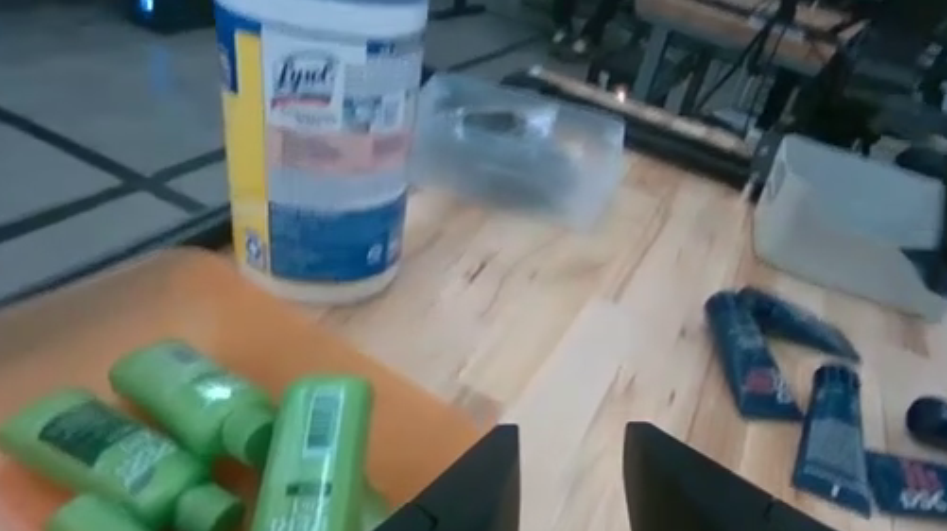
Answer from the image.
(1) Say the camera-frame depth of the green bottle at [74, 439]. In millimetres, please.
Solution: Close to 243 mm.
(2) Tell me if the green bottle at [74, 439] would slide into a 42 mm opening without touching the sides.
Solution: Yep
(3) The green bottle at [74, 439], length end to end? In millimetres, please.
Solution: I'd put the green bottle at [74, 439] at 102 mm.
